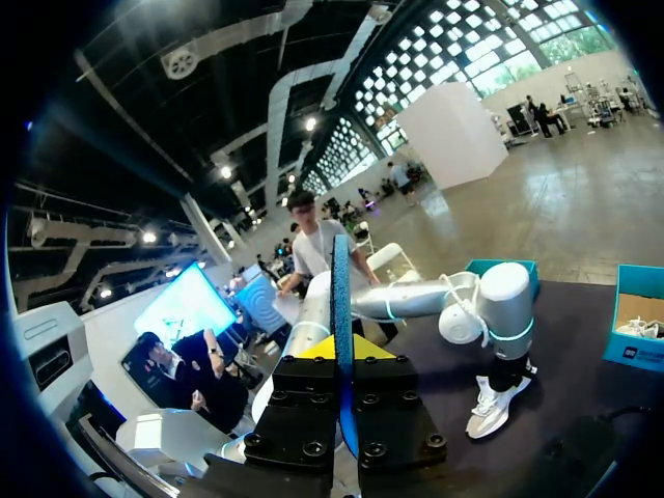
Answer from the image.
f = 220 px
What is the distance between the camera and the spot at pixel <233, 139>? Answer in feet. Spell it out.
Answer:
Seventeen feet.
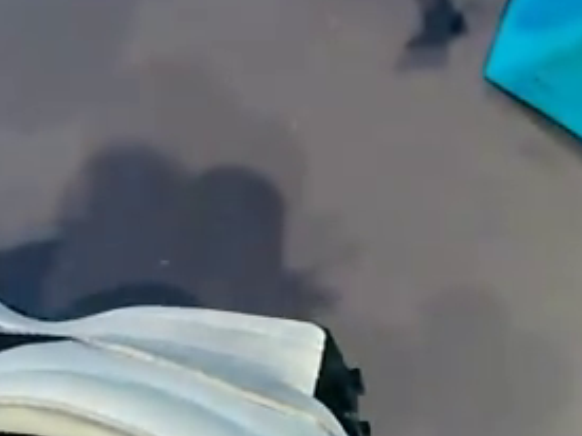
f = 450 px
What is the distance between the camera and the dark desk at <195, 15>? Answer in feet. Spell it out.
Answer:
One foot.
